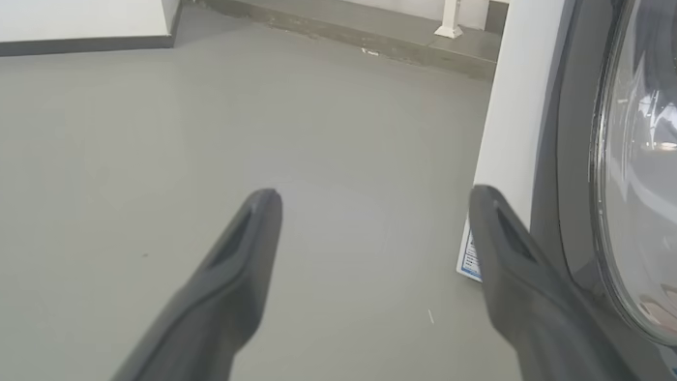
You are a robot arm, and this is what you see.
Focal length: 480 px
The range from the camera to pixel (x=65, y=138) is 1.042 m.
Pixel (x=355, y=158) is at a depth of 0.978 m.
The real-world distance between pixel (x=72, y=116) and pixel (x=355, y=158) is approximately 0.674 m.
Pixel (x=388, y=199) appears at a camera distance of 0.879 m.
